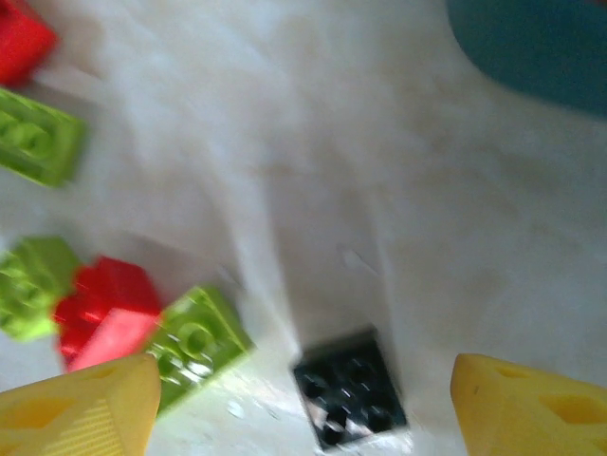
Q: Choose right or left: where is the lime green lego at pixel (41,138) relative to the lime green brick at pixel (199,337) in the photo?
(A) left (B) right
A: A
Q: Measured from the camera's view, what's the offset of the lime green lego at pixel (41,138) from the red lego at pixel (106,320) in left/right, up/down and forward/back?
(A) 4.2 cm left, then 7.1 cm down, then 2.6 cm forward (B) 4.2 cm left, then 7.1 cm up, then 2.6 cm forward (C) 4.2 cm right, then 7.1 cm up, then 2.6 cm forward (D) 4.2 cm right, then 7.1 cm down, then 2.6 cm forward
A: B
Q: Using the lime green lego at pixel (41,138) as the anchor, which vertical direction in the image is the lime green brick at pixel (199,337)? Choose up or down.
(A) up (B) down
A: B
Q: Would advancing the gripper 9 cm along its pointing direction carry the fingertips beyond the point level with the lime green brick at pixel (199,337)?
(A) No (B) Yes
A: B
